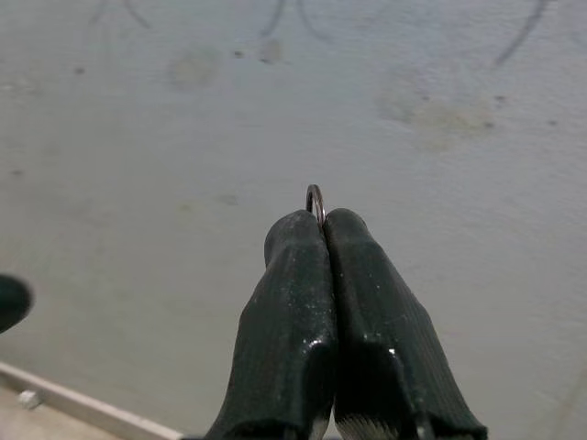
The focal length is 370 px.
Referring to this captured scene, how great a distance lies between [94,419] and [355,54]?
3.193 ft

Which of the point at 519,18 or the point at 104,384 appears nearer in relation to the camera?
the point at 519,18

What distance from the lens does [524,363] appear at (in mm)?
455

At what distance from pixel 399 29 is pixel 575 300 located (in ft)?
1.14

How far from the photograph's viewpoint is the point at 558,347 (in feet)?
1.42

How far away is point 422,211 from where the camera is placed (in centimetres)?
42.6

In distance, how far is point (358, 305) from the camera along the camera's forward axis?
0.06 m

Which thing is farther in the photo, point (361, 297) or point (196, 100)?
point (196, 100)

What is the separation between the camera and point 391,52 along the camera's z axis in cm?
37.8

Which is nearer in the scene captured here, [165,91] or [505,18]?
[505,18]

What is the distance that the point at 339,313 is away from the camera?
2.48 inches

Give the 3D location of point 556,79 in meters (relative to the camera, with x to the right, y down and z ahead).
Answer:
(0.241, -0.123, 0.339)

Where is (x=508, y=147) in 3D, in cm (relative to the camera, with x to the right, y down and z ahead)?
(21.7, -6.7, 37.3)

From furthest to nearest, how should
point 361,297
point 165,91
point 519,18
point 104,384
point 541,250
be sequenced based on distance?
point 104,384
point 165,91
point 541,250
point 519,18
point 361,297

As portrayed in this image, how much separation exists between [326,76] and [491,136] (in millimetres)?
182

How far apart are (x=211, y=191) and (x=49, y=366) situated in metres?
0.70

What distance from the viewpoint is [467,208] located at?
0.41 metres

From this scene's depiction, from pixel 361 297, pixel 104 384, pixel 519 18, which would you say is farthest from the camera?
pixel 104 384

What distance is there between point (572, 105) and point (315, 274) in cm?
39.2

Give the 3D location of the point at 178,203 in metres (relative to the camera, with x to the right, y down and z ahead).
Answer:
(-0.168, -0.014, 0.541)

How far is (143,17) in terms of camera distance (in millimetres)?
450

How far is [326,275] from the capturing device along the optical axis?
0.221ft

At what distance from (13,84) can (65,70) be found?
11.3 cm
